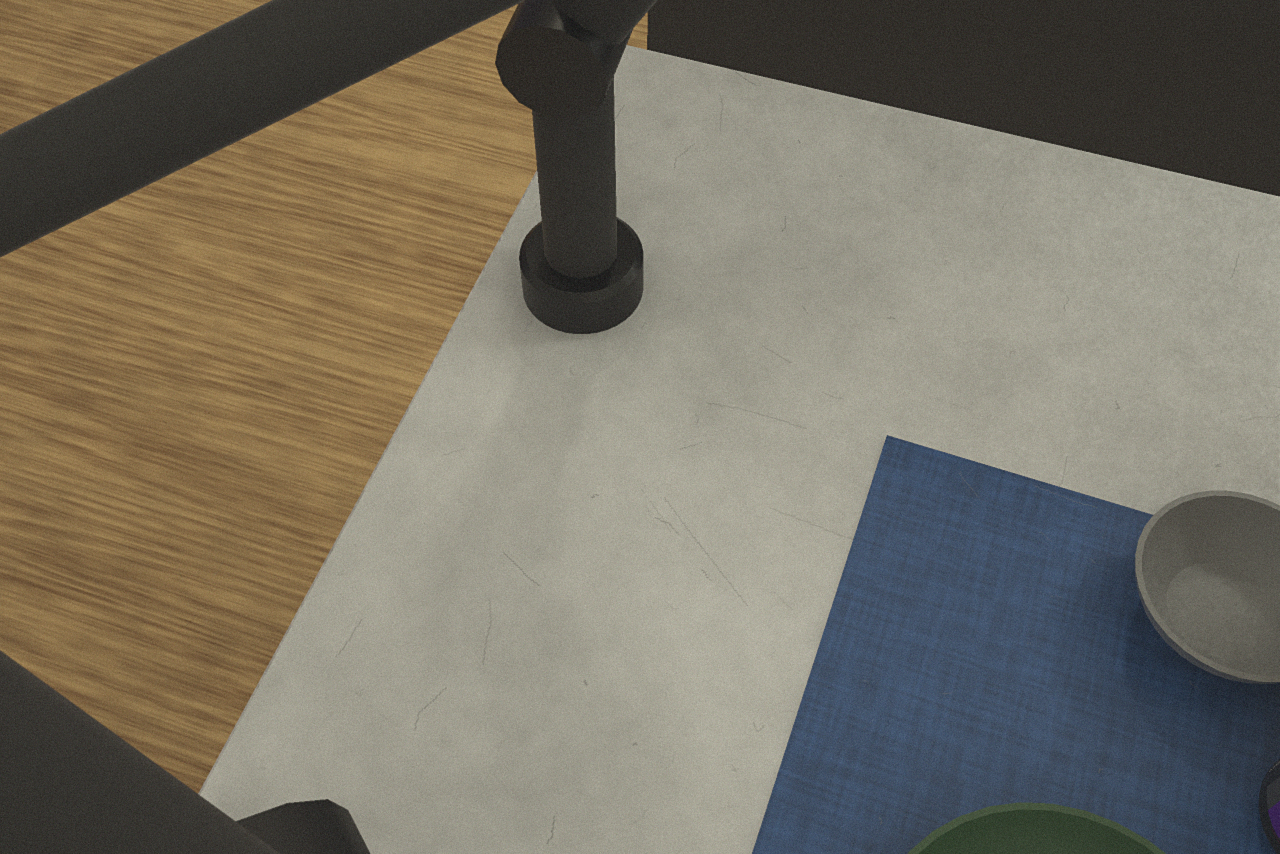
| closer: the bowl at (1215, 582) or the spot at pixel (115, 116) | the spot at pixel (115, 116) |
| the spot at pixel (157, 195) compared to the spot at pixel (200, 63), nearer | the spot at pixel (200, 63) |
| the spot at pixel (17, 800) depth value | 21 cm |
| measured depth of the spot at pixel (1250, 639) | 63 cm |
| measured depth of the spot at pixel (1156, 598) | 63 cm |
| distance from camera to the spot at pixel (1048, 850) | 55 cm |
